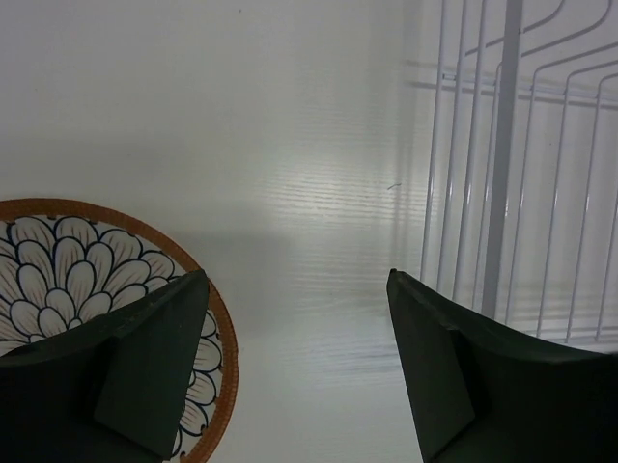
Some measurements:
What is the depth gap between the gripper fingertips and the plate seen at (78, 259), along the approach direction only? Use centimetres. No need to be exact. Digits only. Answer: 5
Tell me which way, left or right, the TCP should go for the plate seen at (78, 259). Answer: left
